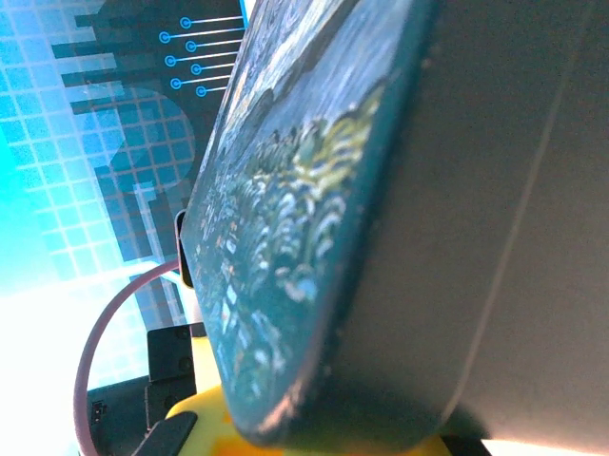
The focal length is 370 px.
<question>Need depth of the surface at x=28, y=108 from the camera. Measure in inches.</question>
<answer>Close to 23.1in.</answer>
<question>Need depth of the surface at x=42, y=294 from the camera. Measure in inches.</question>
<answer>Close to 25.6in.</answer>
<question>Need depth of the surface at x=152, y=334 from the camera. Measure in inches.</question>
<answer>Close to 7.0in.</answer>
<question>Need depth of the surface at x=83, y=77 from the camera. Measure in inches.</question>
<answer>Close to 23.5in.</answer>
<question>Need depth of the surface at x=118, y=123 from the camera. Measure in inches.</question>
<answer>Close to 24.7in.</answer>
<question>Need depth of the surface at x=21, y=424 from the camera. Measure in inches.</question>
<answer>Close to 27.0in.</answer>
